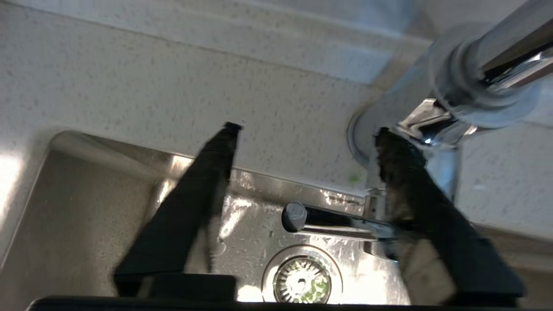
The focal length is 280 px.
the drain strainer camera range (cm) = 41.0
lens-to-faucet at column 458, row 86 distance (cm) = 12.0
